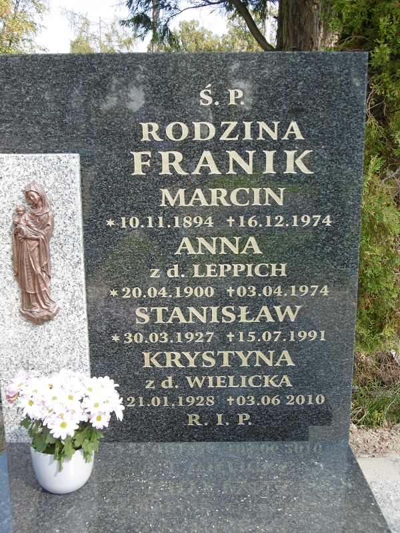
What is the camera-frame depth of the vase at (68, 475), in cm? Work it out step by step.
Edges: (32, 465), (93, 465)
Actual span across the view ≈ 13.7 cm
Span in the image = 93 - 32 = 61 px
Focal length ≈ 590 px
Depth = focal length · actual span / span in the image = 590 · 13.7 / 61 = 132.5 cm
